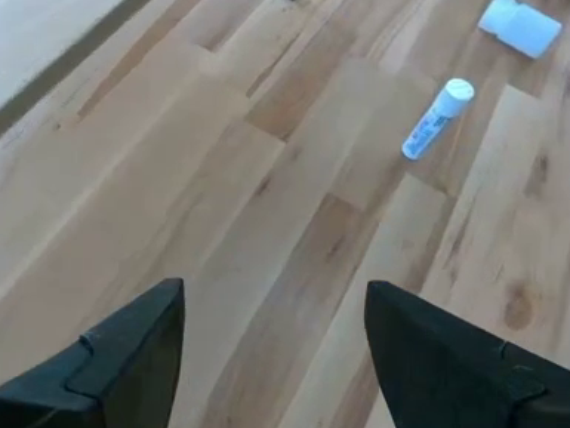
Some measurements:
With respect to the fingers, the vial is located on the right.
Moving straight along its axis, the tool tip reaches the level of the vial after 238 millimetres.
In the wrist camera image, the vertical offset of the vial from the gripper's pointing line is 10 millimetres up.
